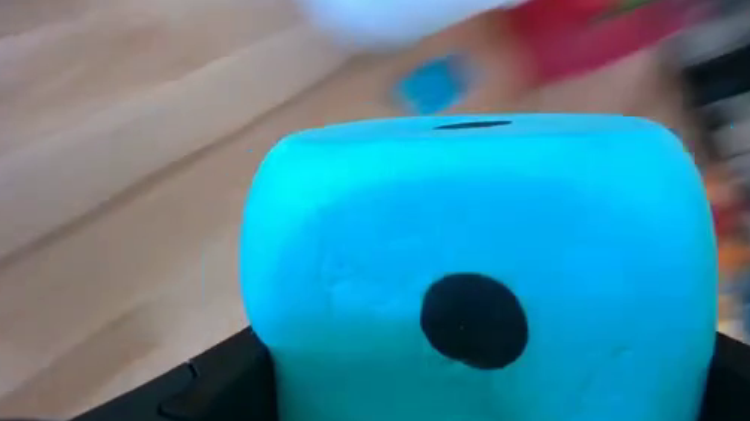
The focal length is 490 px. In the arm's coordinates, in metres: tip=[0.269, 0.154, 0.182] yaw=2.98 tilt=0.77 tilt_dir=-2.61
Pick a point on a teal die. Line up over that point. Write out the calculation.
Teal die: pixel (475, 312)
Spot straight below the gripper: (468, 318)
Offset right in the image: about -0.026 m
Offset up in the image: about 0.003 m
Image right, in the arm's axes = (cos(yaw), sin(yaw)) = (cos(2.98), sin(2.98)) = (-0.987, 0.161)
Image up, in the arm's axes = (-sin(yaw), cos(yaw)) = (-0.161, -0.987)
Move = offset right * image right + offset up * image up = -0.026 * (-0.987, 0.161) + 0.003 * (-0.161, -0.987) = (0.025, -0.007) m
Target = tip + move = (0.269, 0.154) + (0.025, -0.007) = (0.294, 0.147) m
Length of the move = sqrt(0.025^2 + (-0.007)^2) = 0.026 m
Lined up already (within 0.02 m)? 0.026 >= 0.02, so no
